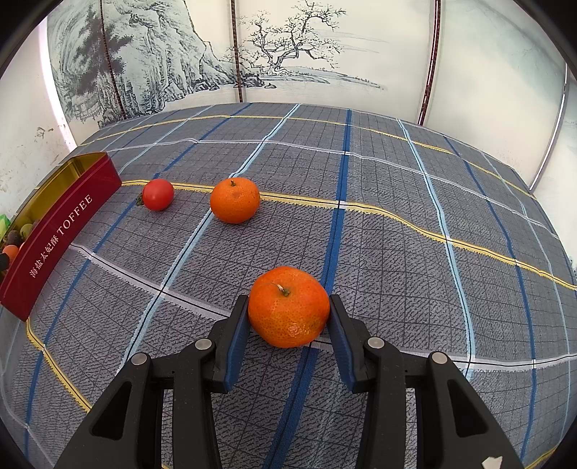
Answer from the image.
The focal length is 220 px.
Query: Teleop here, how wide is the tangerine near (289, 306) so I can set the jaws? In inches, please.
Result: Around 1.5 in.
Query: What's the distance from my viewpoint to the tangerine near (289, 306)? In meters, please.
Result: Around 0.095 m.
